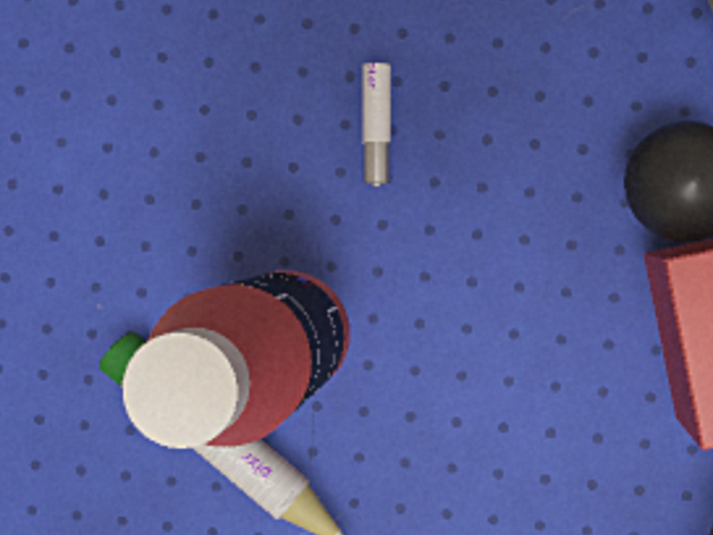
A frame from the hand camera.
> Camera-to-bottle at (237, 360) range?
27.6 centimeters.
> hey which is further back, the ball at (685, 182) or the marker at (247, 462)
The marker.
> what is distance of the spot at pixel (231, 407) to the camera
27.0 centimeters.
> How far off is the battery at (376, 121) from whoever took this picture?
38.2 centimeters.
